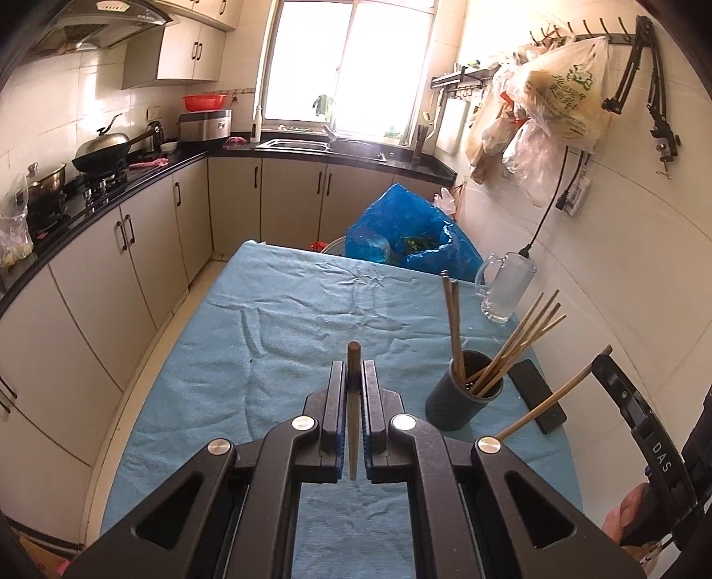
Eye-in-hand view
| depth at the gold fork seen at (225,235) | gold fork not found |
| pixel (412,155) z-depth | 1.75 m |
| the dark round holder seen at (459,402) camera distance | 0.31 m |
